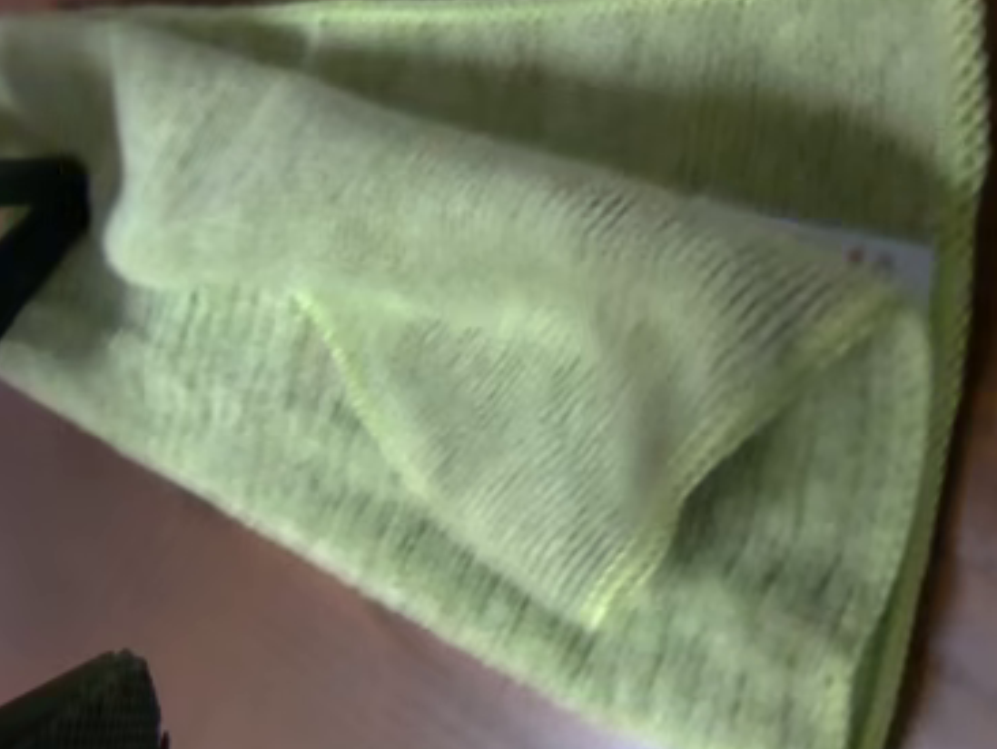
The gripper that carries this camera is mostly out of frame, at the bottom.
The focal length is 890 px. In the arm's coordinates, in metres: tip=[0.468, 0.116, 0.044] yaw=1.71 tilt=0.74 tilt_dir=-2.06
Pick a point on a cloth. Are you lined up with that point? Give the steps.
Cloth: pixel (445, 311)
Where the gripper would land, going straight down: (775, 617)
Gap right in the picture ≈ -0.056 m
Gap up in the picture ≈ 0.048 m
Picture right, in the arm's axes = (cos(yaw), sin(yaw)) = (cos(1.71), sin(1.71)) = (-0.139, 0.990)
Picture up, in the arm's axes = (-sin(yaw), cos(yaw)) = (-0.990, -0.139)
Move = gap right × picture right + gap up × picture up = -0.056 × (-0.139, 0.990) + 0.048 × (-0.990, -0.139) = (-0.040, -0.062) m
New position = tip + move = (0.468, 0.116) + (-0.040, -0.062) = (0.428, 0.054) m
Distance to move = √((-0.040)² + (-0.062)²) = 0.074 m
Lined up (within 0.02 m)? 0.074 ≥ 0.02, so no
